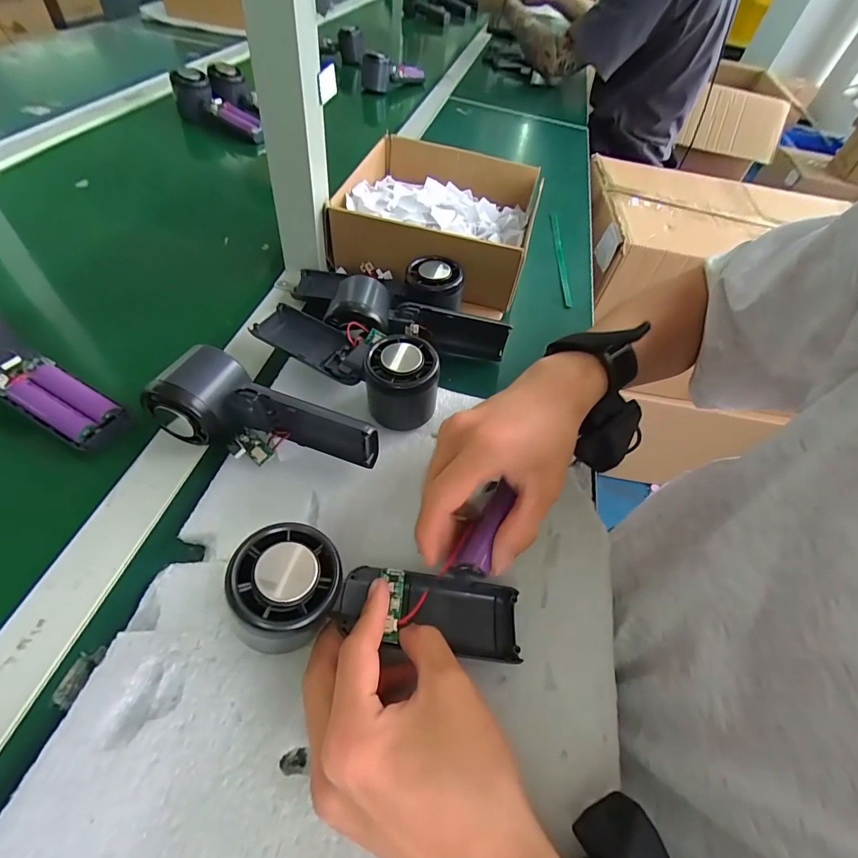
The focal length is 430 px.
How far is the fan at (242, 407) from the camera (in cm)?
30.6
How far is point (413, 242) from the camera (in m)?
0.47
